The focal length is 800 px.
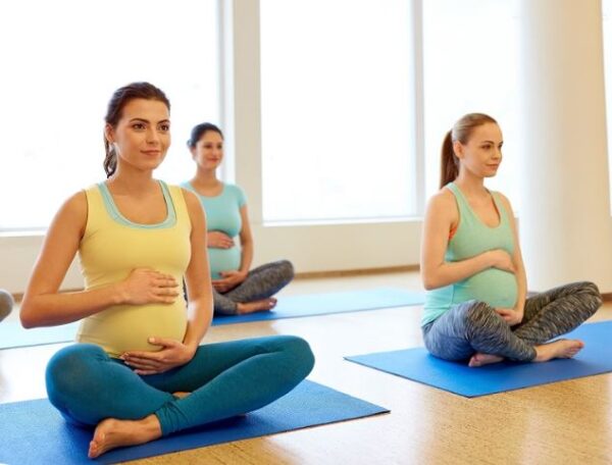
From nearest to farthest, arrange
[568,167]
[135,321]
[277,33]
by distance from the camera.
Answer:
[135,321], [568,167], [277,33]

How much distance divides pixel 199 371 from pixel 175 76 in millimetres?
4278

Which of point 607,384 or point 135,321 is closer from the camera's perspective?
point 135,321

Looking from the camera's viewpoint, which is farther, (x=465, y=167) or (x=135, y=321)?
(x=465, y=167)

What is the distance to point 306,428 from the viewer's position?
207 centimetres

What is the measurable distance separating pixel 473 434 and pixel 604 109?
2818 mm

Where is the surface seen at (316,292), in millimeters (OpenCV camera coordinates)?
(71, 395, 5293)

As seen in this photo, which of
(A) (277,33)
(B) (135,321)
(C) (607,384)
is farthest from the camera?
(A) (277,33)

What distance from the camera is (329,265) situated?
653 centimetres

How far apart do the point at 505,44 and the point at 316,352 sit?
5308 millimetres

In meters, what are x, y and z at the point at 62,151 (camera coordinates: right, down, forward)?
(-1.71, -0.57, 5.61)

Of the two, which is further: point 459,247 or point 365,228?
point 365,228

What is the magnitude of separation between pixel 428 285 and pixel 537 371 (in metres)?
0.46

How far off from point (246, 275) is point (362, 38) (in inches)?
132

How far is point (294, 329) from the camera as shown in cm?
377

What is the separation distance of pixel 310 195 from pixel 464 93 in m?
1.96

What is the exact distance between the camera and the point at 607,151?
4.29m

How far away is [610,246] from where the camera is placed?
4.30m

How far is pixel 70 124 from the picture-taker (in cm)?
562

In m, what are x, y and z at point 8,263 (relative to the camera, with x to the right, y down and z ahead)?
(-1.95, 0.20, 5.23)

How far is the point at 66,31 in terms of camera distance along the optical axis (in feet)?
18.4

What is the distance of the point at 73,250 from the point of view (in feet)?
6.44

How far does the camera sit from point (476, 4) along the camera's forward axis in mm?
7492
